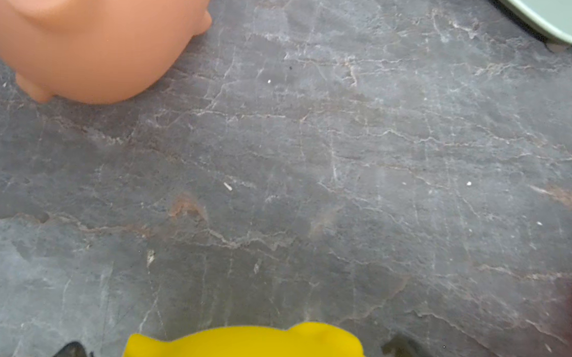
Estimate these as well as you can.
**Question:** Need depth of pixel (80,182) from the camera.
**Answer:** 16.8 cm.

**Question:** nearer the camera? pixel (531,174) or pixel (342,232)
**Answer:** Pixel (342,232).

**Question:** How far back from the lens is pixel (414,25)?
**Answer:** 26.8 cm.

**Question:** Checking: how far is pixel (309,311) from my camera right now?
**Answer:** 18.0 cm.

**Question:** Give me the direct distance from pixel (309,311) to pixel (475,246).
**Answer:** 10.7 cm.

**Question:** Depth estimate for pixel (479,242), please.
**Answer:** 22.0 cm.

